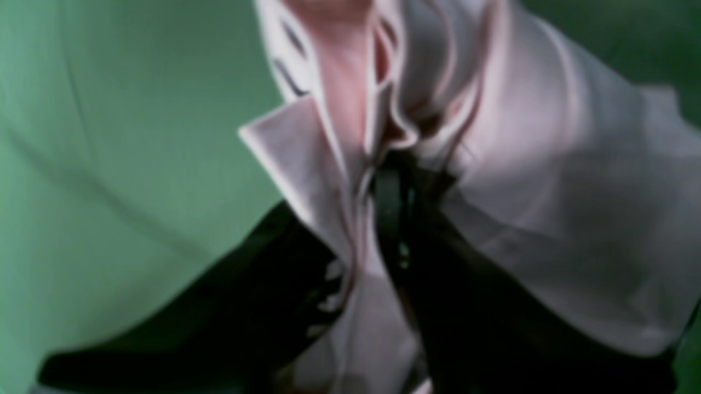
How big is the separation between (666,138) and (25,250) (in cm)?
37.6

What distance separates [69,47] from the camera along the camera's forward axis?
0.182 m

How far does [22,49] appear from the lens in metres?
0.186

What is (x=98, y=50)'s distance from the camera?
18.0cm

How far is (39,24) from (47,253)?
15.0 cm

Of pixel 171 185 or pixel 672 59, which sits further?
pixel 171 185

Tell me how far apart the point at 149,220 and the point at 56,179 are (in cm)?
7.1

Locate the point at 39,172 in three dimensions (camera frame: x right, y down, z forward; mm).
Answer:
(-211, -18, 194)

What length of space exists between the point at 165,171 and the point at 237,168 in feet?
0.160

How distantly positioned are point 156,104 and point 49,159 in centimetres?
8.7

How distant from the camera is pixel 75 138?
189mm

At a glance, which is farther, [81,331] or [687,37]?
[81,331]

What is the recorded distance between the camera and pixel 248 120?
0.571 feet

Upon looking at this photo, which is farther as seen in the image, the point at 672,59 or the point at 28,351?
the point at 28,351

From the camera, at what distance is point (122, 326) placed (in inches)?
7.90

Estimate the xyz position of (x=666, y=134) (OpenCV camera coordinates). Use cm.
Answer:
(13.3, -2.8, 12.5)

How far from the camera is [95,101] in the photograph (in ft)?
0.607

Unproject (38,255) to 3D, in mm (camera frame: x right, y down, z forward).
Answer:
(-220, 39, 202)

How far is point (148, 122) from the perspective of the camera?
18.3cm

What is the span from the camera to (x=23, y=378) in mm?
216

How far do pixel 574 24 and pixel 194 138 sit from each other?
0.214 meters
